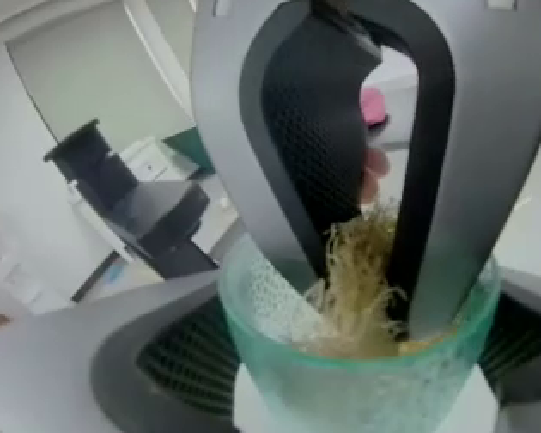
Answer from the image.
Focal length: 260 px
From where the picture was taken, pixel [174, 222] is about 0.12 m away.
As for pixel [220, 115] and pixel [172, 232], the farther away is pixel [172, 232].
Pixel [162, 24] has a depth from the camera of 3.02 m.
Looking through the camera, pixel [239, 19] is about 0.07 m away.
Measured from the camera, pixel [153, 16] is 2.92 m away.
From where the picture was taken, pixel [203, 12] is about 0.08 m away.
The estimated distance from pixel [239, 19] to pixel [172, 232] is 0.09 m.
